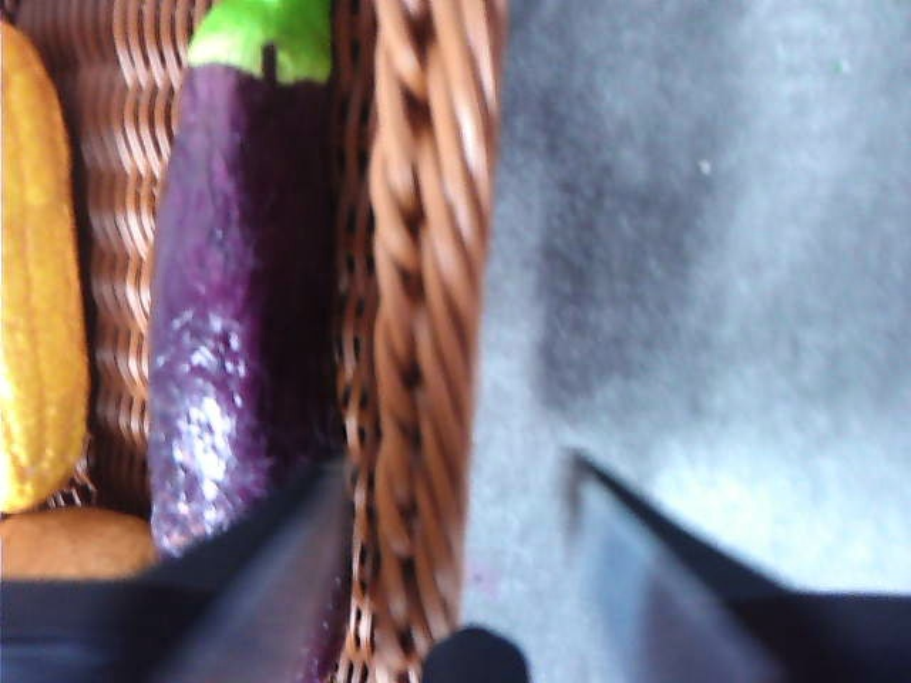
Measured at the fingertips, my distance to the yellow corn cob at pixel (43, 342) is 11 cm.
The sideways and vertical offset from the gripper's axis to the basket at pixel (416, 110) is 1 cm to the left and 7 cm up.
